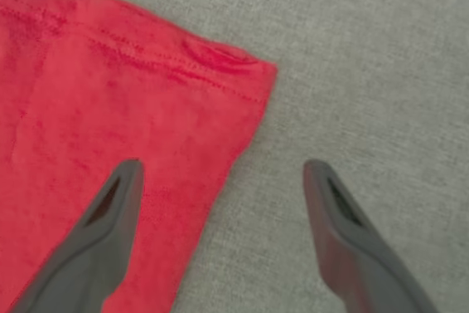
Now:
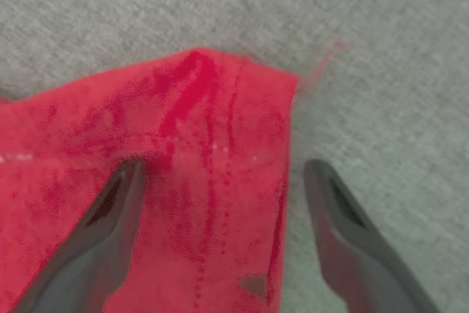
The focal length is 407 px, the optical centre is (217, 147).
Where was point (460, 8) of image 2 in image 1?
[214, 286]
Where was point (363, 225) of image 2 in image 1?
on the gripper
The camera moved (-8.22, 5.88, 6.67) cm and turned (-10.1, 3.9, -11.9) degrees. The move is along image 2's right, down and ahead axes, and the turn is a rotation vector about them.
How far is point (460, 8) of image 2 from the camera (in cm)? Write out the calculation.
Same point in image 1: (214, 286)
Lens distortion: small
Corrected for the turn = (214, 286) rotated by (10.1, -3.9, 11.9) degrees = (167, 204)
Parallax in x = 167 - 460 = -293 px
Pixels from centre = 167 - 217 = -50 px
Depth = (focal length × move right - pixels from centre × move ahead) / parallax = (407 × (-8.22) - (-50) × 6.67) / (-293) = (-3345.54 - (-333.5)) / (-293) = -3012.04 / (-293) = 10.3 cm
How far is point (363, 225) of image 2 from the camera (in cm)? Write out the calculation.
Same point in image 1: it moves with the camera, so can't triangulate
Depth ≈ 8.3 cm
